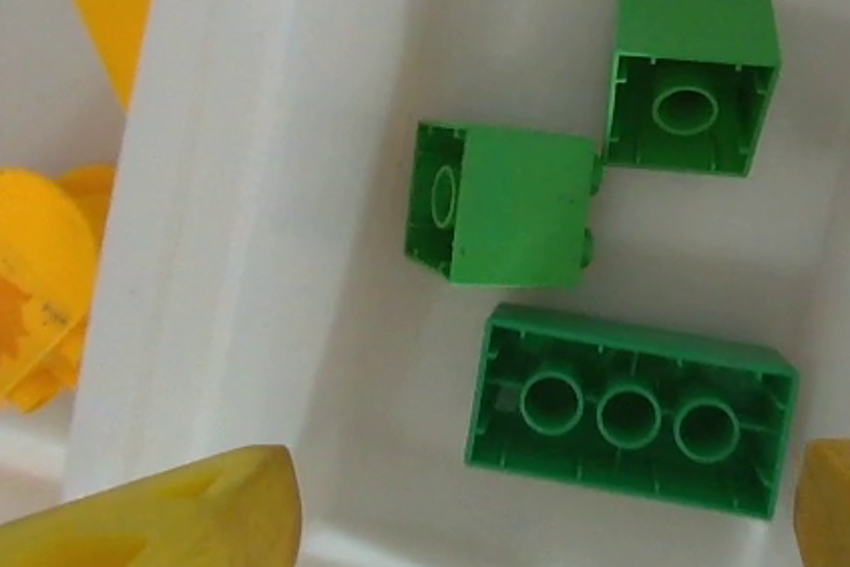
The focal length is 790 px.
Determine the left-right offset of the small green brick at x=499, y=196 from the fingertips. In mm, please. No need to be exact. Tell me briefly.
About 8 mm left, I think.

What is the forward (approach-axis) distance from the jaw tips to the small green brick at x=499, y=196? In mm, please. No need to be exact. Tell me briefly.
I'd say 67 mm.

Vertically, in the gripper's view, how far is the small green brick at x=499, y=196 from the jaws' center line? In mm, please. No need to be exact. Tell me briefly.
The small green brick at x=499, y=196 is 5 mm up.

